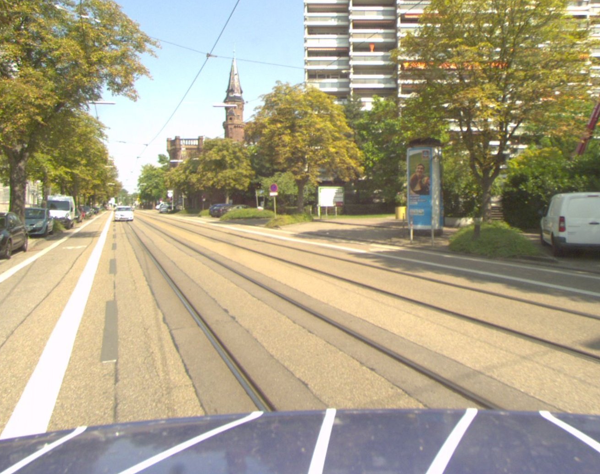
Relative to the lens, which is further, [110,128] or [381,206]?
[110,128]

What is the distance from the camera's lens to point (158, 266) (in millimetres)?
11516

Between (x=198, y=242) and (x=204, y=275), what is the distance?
878 cm

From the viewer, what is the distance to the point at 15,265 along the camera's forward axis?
13.3 meters

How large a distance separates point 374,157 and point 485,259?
28.3 metres

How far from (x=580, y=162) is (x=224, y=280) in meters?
18.2

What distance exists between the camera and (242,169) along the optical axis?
55.4 meters

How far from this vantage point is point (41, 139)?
19339mm

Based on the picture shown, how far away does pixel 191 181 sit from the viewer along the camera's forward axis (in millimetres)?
76201

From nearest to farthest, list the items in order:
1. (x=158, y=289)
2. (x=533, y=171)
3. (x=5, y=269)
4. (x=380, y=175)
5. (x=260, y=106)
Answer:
(x=158, y=289) → (x=5, y=269) → (x=533, y=171) → (x=260, y=106) → (x=380, y=175)

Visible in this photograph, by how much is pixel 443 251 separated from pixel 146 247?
11.0 m

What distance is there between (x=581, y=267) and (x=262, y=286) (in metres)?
7.54

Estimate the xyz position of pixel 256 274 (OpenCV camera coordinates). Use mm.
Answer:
(-956, 832, 9774)

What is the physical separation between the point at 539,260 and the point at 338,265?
5.11 meters

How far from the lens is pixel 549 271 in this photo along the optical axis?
30.0 feet

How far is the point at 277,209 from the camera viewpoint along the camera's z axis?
5048 centimetres

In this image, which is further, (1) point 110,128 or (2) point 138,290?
(1) point 110,128

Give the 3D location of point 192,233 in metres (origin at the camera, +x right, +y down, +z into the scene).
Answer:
(-5.81, -0.25, 23.64)

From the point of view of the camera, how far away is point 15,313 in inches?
278

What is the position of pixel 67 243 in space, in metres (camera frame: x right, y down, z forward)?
(-10.42, 0.21, 19.87)

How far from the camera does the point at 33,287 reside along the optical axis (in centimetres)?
932

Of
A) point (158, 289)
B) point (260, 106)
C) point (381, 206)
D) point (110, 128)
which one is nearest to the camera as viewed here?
point (158, 289)
